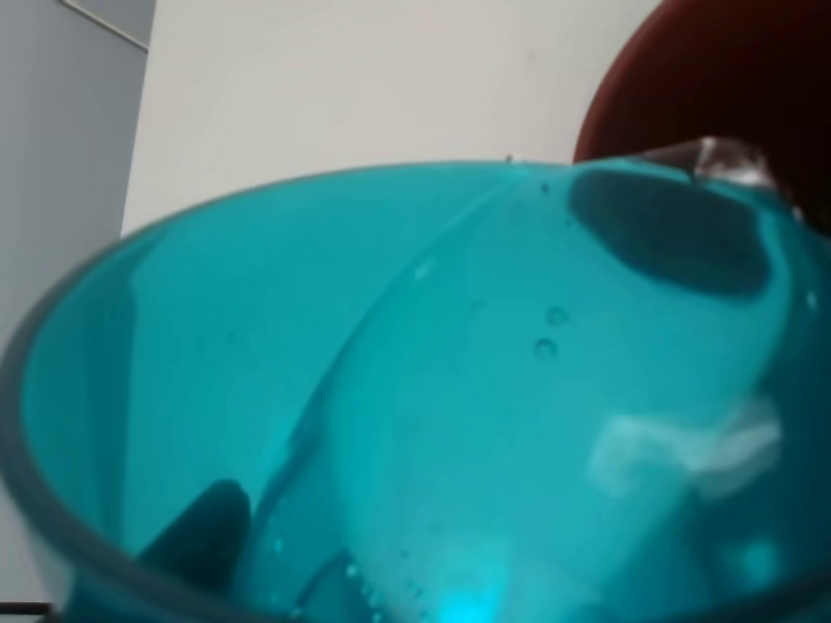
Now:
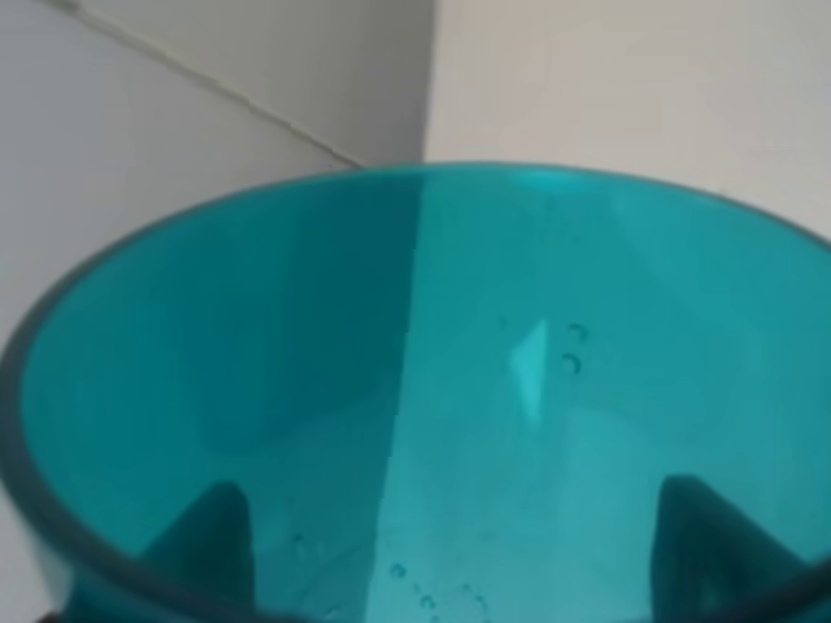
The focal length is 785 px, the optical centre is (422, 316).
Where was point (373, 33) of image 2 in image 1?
out of view
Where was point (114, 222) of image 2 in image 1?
out of view
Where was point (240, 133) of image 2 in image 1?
out of view
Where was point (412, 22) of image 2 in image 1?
out of view
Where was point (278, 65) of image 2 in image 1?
out of view
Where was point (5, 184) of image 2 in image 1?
out of view
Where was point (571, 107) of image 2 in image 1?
out of view
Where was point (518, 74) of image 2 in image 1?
out of view
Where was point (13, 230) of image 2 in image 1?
out of view
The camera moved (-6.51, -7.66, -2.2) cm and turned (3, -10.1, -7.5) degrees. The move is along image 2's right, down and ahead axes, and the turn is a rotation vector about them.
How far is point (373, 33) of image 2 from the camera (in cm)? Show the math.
Same point in image 1: out of view, so can't triangulate
Depth ~ 65.3 cm
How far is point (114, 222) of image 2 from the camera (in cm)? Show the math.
Same point in image 1: out of view, so can't triangulate
Depth ~ 50.0 cm
